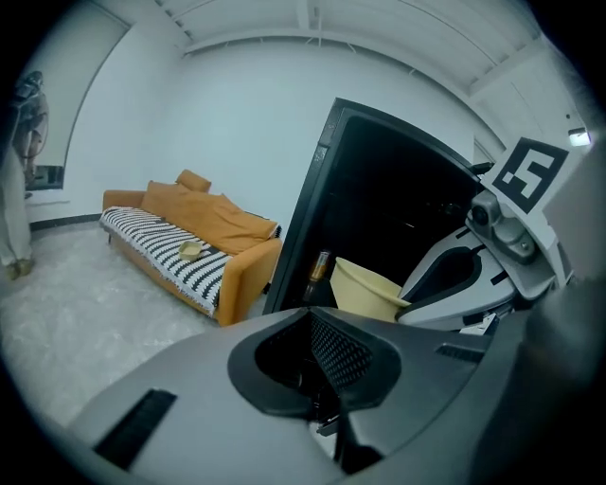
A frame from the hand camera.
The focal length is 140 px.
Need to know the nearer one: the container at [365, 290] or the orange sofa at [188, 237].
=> The container.
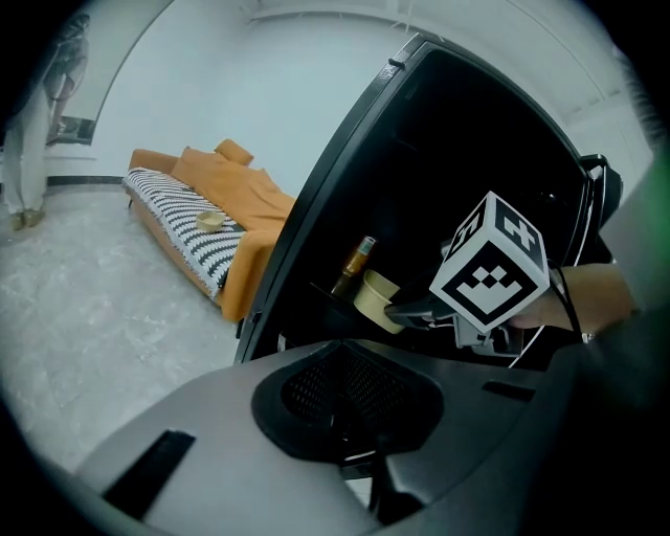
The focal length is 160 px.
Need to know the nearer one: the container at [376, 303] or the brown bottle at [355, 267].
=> The container.
